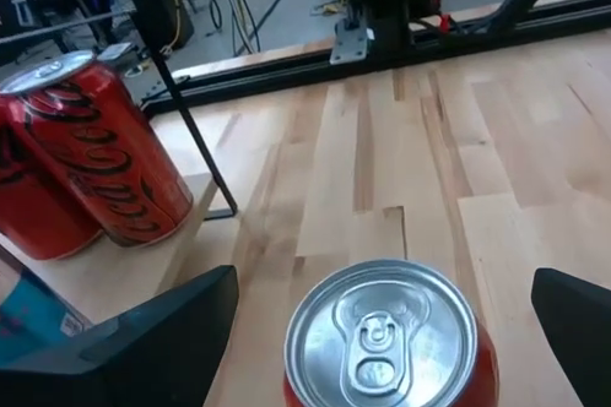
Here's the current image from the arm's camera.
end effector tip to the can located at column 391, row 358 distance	0.02 meters
